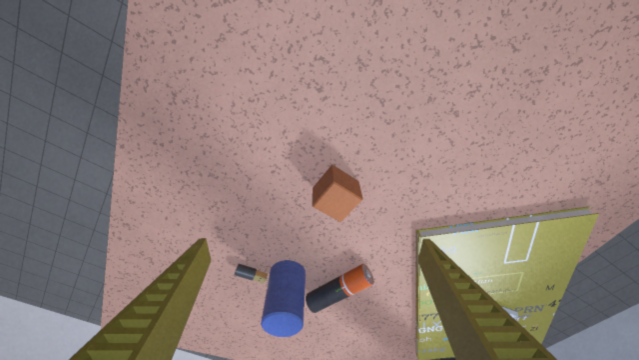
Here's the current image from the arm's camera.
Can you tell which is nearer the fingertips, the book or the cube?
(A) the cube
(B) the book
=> (A)
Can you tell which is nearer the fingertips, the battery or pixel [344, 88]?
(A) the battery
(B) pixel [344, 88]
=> (B)
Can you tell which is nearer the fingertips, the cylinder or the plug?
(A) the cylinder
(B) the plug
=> (A)
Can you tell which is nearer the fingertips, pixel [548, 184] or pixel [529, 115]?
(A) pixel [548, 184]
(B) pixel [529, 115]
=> (B)
